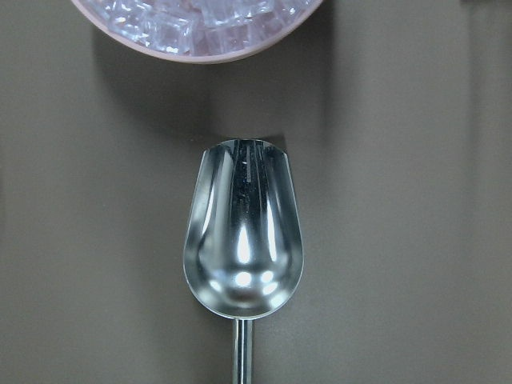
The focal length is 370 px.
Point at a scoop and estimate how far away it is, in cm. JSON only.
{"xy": [242, 254], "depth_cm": 29.6}
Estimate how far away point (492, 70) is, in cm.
31.6
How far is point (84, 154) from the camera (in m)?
0.326
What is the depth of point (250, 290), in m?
0.293
